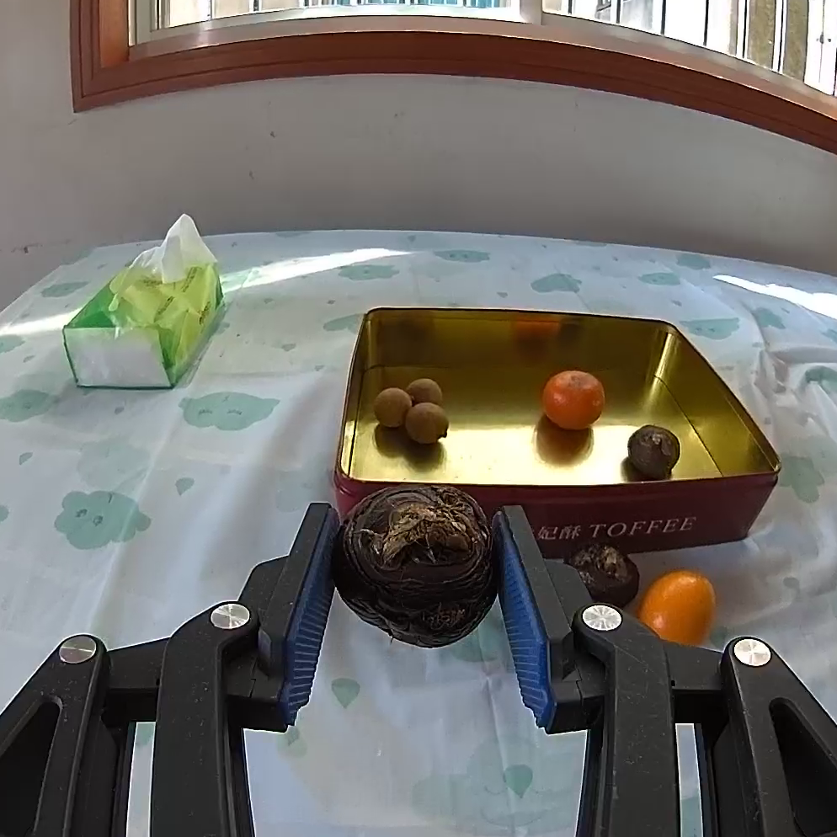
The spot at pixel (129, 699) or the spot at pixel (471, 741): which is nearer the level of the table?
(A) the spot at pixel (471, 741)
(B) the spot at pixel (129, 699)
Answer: A
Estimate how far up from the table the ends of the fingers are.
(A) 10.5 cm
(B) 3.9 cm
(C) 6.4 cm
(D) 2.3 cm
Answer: A
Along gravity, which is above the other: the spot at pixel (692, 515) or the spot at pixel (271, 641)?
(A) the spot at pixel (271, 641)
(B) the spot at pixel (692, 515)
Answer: A
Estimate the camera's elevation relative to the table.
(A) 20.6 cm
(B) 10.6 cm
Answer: A
